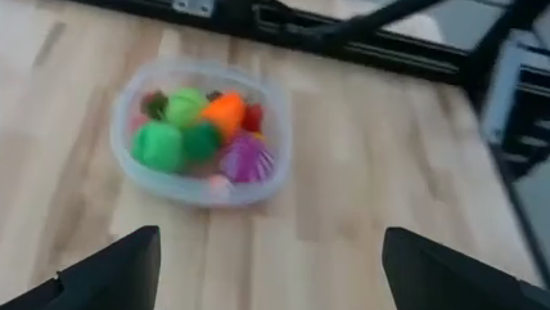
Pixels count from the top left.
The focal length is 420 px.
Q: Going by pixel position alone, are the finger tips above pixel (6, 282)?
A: Yes.
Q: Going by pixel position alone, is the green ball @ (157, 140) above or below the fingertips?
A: The green ball @ (157, 140) appears above the fingertips in the photo.
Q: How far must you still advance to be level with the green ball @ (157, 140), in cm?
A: I'd say 33.0 centimeters.
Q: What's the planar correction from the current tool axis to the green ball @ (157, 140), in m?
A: It's 0.095 meters left and 0.065 meters down.
